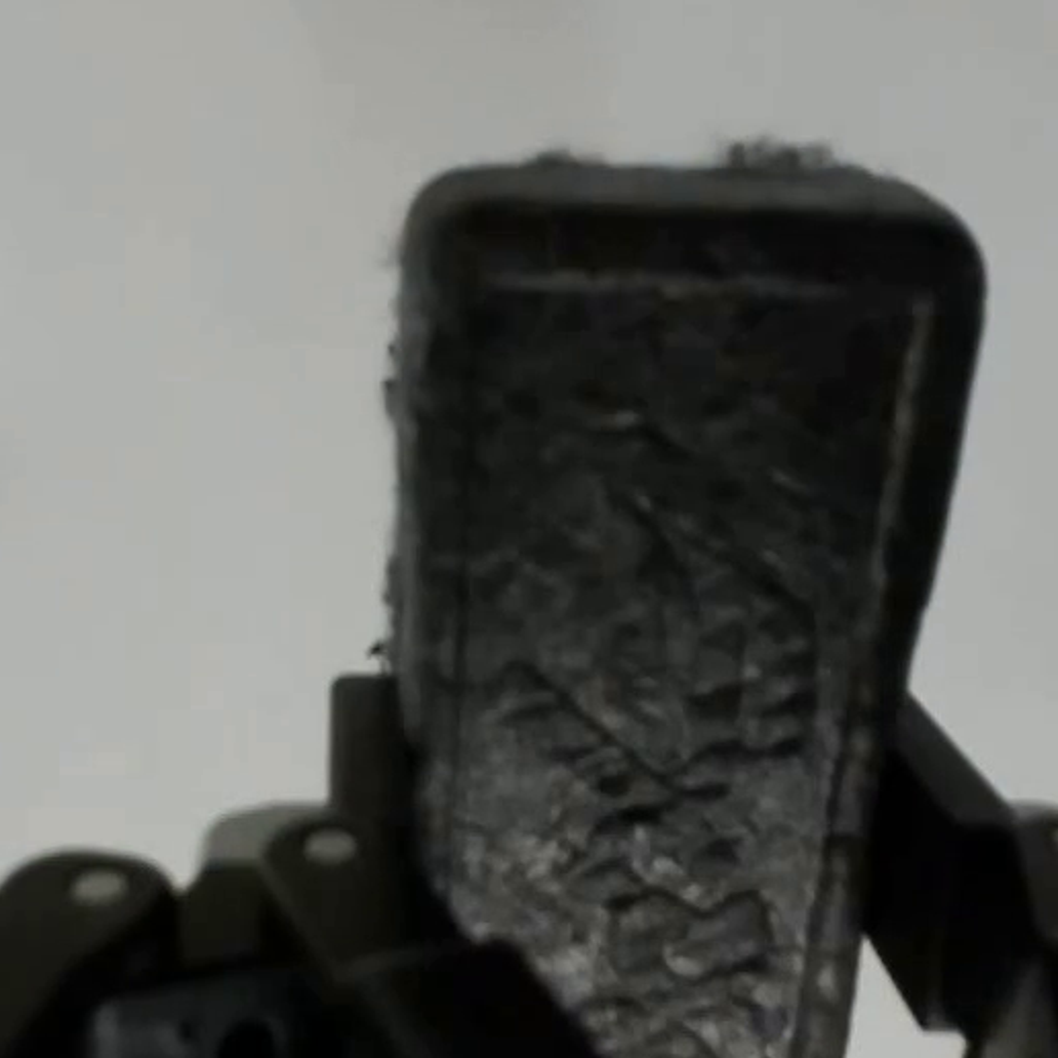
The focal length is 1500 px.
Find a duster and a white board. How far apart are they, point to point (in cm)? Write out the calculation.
Duster: pixel (669, 556), depth ≈ 13.2 cm
White board: pixel (119, 474), depth ≈ 34.3 cm
Gap in the image plane ≈ 8.2 cm
Depth gap = 34.3 − 13.2 = 21.1 cm
Distance = √(gap in the image plane² + depth gap²) = √(8.2² + 21.1²) = 22.6 cm
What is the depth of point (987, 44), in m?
0.296
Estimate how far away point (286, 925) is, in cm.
11.6
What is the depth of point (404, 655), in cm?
14.1
